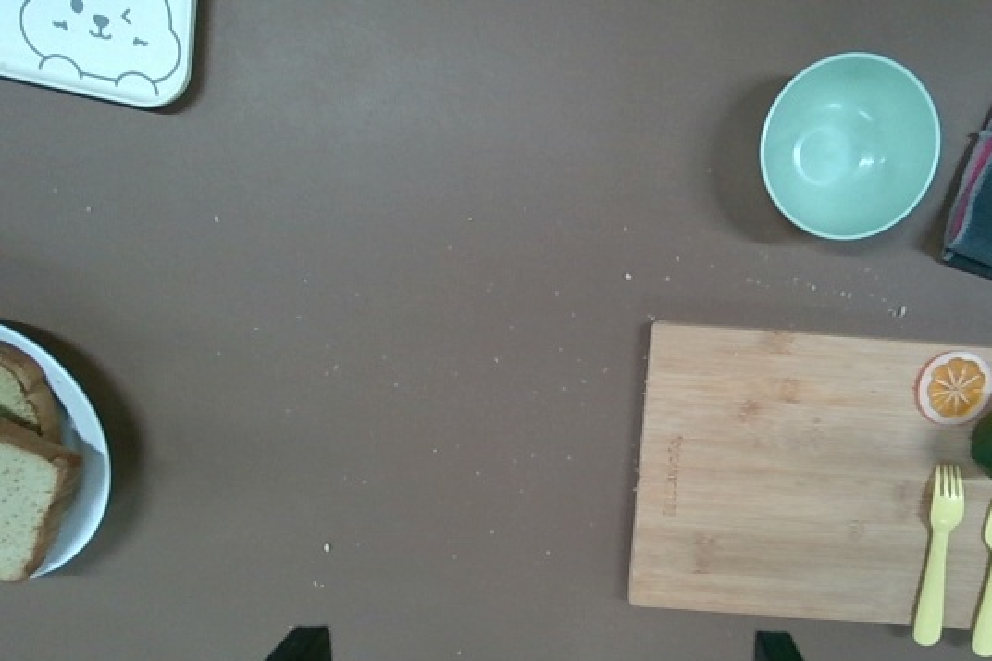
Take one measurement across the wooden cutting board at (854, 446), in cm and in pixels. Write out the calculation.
Actual size ~ 23.4 cm
Edges: (841, 619), (863, 340)
Size in pixels = sqrt((863 - 841)**2 + (619 - 340)**2) = 280 px
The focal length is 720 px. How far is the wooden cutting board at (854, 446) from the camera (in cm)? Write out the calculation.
Depth = focal length * actual size / size in pixels = 720 * 23.4 / 280 = 60.2 cm
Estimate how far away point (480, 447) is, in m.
0.584
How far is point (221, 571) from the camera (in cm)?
61.7
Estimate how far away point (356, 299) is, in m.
0.560
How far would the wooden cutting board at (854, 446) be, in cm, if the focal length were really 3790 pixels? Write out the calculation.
Depth = focal length * actual size / size in pixels = 3790 * 23.4 / 280 = 316.7 cm
